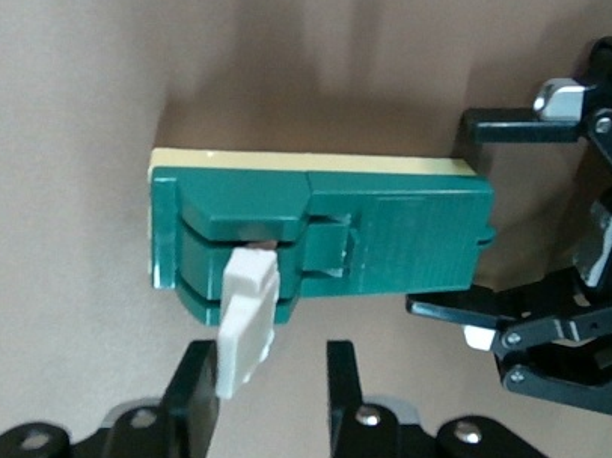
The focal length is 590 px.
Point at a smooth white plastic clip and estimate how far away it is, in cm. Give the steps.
Pixel: (250, 276)
Opposite edges: (241, 385), (254, 250)
Span in pixels = sqrt((254 - 241)^2 + (385 - 250)^2) = 136 px
Actual span: about 3.7 cm
Depth = focal length * actual span / span in pixels = 590 * 3.7 / 136 = 16.1 cm
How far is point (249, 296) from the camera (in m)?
0.162
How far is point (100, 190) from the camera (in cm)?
20.9
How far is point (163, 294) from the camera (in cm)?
23.2
